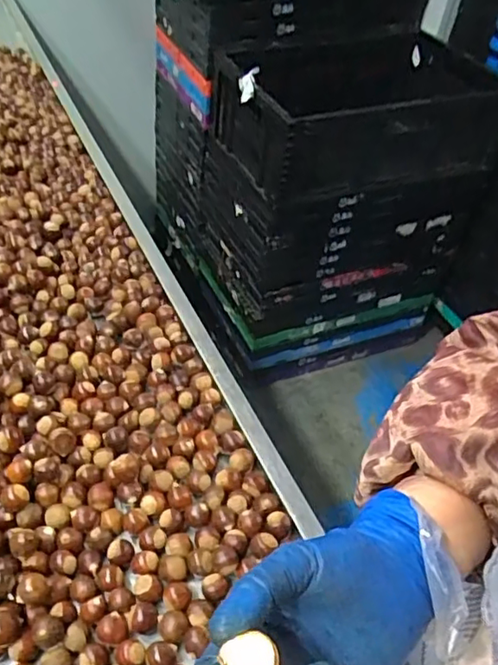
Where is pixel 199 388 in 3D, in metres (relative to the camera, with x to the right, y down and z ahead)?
(-0.050, 0.057, 0.559)

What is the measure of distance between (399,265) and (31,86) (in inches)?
37.77

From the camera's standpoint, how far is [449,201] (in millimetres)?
1447

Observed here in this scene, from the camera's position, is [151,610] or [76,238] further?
[76,238]

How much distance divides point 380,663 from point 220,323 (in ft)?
5.119

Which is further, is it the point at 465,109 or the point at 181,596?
the point at 465,109

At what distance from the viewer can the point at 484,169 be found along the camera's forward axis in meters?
1.366

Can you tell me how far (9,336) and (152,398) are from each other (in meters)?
0.173

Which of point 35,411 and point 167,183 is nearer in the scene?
point 35,411

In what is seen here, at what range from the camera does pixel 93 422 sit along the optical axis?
1.697 ft

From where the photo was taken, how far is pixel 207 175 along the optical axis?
1585 mm

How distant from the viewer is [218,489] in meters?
0.480

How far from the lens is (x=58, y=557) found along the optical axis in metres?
0.415

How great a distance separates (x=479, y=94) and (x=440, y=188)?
200 mm

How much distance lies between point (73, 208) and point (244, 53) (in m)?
0.816

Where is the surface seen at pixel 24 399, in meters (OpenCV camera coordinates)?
(-0.207, 0.063, 0.512)

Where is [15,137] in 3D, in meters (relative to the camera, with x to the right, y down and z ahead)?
(-0.345, -0.282, 0.867)

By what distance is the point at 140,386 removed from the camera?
0.559m

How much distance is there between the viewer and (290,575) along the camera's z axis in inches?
9.50

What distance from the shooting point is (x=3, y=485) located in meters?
0.450

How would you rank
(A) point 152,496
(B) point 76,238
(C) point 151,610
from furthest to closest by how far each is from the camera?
(B) point 76,238 > (A) point 152,496 > (C) point 151,610

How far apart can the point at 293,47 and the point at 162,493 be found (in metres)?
1.232

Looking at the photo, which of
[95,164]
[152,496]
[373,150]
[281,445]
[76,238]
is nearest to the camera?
[152,496]
